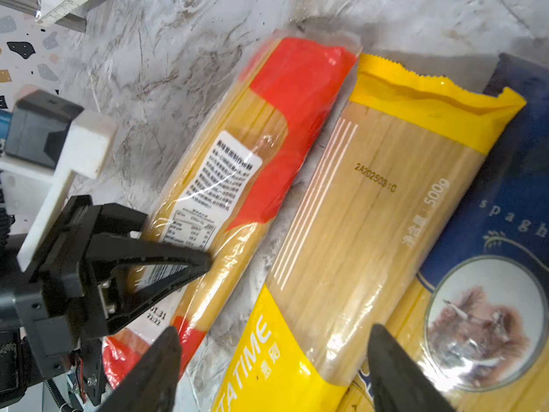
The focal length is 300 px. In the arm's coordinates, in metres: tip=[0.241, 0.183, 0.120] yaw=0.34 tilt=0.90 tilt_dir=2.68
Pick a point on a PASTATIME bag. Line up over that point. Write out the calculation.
PASTATIME bag: pixel (360, 208)
Going straight down, the gripper lands at: (365, 293)
Gap right in the picture: about -0.001 m
Gap up in the picture: about 0.040 m
Picture right, in the arm's axes = (cos(yaw), sin(yaw)) = (cos(0.34), sin(0.34)) = (0.943, 0.333)
Picture up, in the arm's axes = (-sin(yaw), cos(yaw)) = (-0.333, 0.943)
Move = gap right * picture right + gap up * picture up = -0.001 * (0.943, 0.333) + 0.040 * (-0.333, 0.943) = (-0.014, 0.037) m
Goal = tip + move = (0.241, 0.183) + (-0.014, 0.037) = (0.227, 0.220) m
Distance to move = sqrt((-0.014)^2 + 0.037^2) = 0.040 m
Already lined up (within 0.02 m)? 0.040 >= 0.02, so no
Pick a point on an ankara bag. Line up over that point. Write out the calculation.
Ankara bag: pixel (497, 299)
Going straight down, the gripper lands at: (365, 293)
Gap right in the picture: about 0.054 m
Gap up in the picture: about 0.005 m, ignoring height (the point only appears below the landing spot because of the viewpoint)
Picture right, in the arm's axes = (cos(yaw), sin(yaw)) = (cos(0.34), sin(0.34)) = (0.943, 0.333)
Picture up, in the arm's axes = (-sin(yaw), cos(yaw)) = (-0.333, 0.943)
Move = gap right * picture right + gap up * picture up = 0.054 * (0.943, 0.333) + 0.005 * (-0.333, 0.943) = (0.049, 0.023) m
Goal = tip + move = (0.241, 0.183) + (0.049, 0.023) = (0.290, 0.206) m
Distance to move = sqrt(0.049^2 + 0.023^2) = 0.054 m
Already lined up (within 0.02 m)? 0.054 >= 0.02, so no
